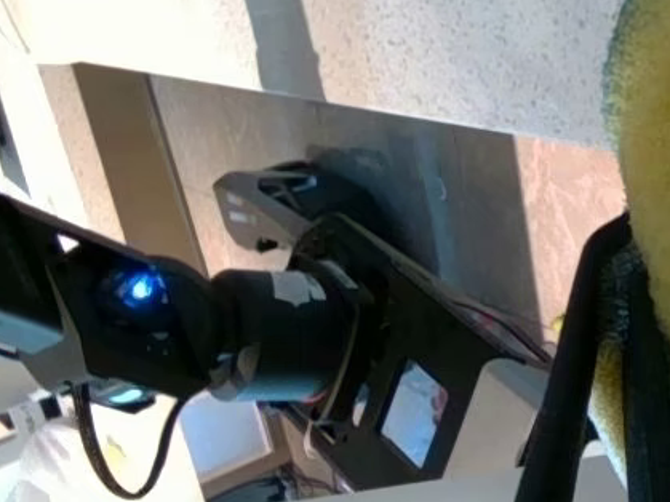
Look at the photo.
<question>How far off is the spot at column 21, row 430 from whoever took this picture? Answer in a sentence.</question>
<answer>Along the camera's viewing axis, the spot at column 21, row 430 is 219 cm out.</answer>
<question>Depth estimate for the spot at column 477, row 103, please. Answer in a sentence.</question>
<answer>The camera is separated from the spot at column 477, row 103 by 51 cm.</answer>
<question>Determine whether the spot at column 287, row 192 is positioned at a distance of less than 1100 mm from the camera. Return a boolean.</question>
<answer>false</answer>
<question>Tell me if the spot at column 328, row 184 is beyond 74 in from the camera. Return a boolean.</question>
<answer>true</answer>
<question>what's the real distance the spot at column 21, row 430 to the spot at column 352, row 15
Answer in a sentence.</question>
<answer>Going straight from the spot at column 21, row 430 to the spot at column 352, row 15 covers 178 cm.</answer>
